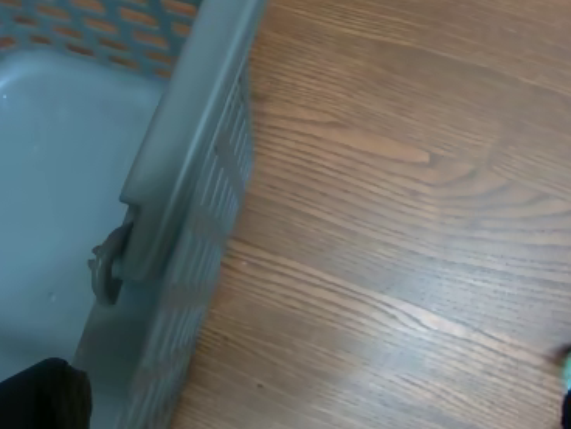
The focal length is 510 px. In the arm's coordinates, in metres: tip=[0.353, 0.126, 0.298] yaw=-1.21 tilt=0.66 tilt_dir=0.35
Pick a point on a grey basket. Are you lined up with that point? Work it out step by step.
Grey basket: at (17, 41)
Where the gripper would land if lowered straight down: (315, 334)
Error right in the image ≈ -0.233 m
Error up in the image ≈ 0.221 m
Image right, in the arm's axes = (cos(yaw), sin(yaw)) = (cos(-1.21), sin(-1.21)) = (0.353, -0.936)
Image up, in the arm's axes = (-sin(yaw), cos(yaw)) = (0.936, 0.353)
Move = error right * image right + error up * image up = -0.233 * (0.353, -0.936) + 0.221 * (0.936, 0.353) = (0.125, 0.296) m
Target = tip + move = (0.353, 0.126) + (0.125, 0.296) = (0.478, 0.422) m
Length of the move = sqrt(0.125^2 + 0.296^2) = 0.321 m
Lined up (within 0.02 m)? 0.321 >= 0.02, so no
